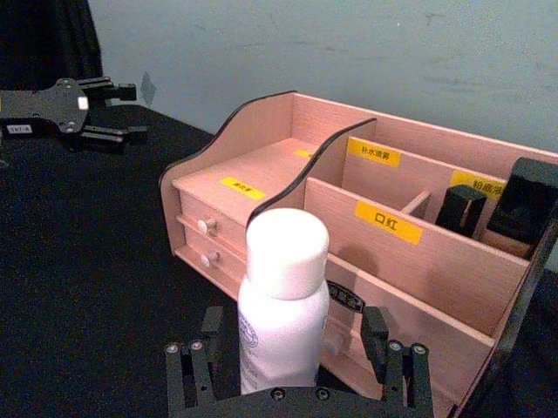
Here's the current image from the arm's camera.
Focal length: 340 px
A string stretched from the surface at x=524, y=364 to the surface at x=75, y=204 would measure 49.5 centimetres.
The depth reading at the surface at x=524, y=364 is 25.5 centimetres.
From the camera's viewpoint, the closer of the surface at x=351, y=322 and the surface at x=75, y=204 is the surface at x=351, y=322.
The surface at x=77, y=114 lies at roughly 33.0 centimetres from the camera.
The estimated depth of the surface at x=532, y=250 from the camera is 20.2 centimetres.
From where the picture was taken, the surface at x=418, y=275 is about 24.2 centimetres away.
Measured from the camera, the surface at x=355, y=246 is 27.1 centimetres away.
